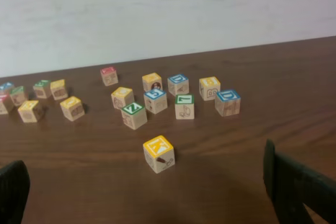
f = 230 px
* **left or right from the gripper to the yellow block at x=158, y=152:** right
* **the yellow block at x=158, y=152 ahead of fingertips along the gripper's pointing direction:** 16.6 cm
